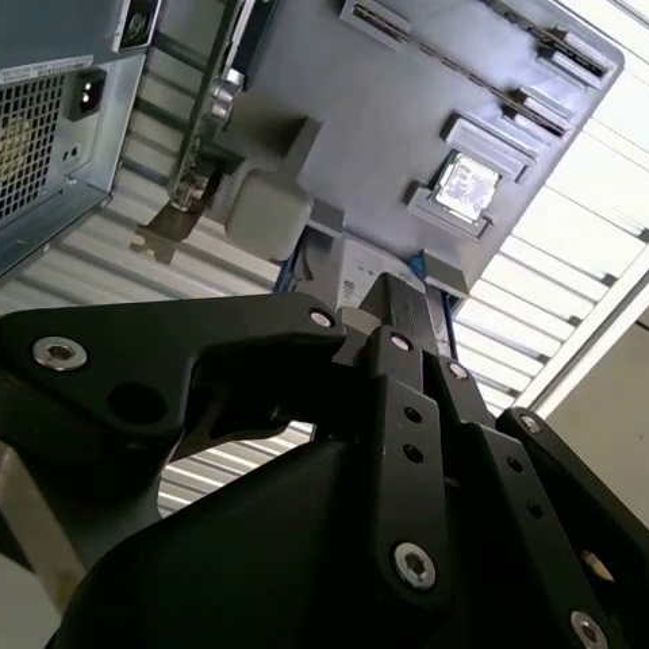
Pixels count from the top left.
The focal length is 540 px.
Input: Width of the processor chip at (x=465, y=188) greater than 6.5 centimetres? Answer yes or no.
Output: no
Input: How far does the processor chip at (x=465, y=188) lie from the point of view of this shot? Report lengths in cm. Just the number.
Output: 33.6
